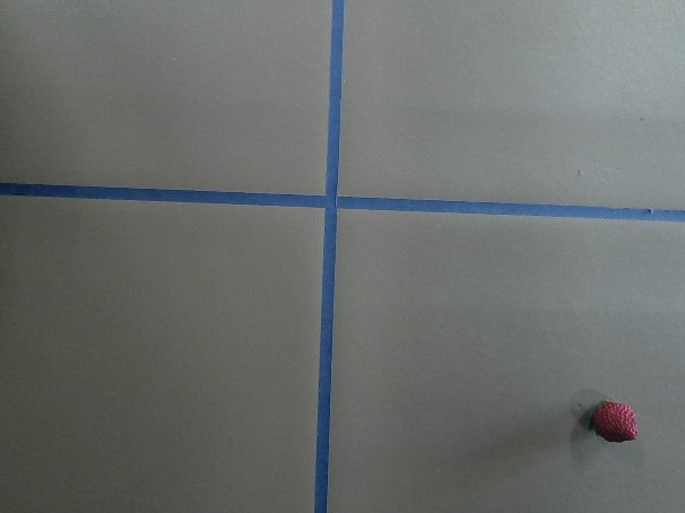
Q1. What is the distance between the camera and the point at column 387, row 102, in millimetres?
A1. approx. 439 mm

Q2. how far apart the point at column 435, row 347 and the point at column 191, row 79
(in millimetres)
A2. approx. 297 mm

Q3. Depth reading at the point at column 144, row 131, in millimetres?
A3. approx. 428 mm

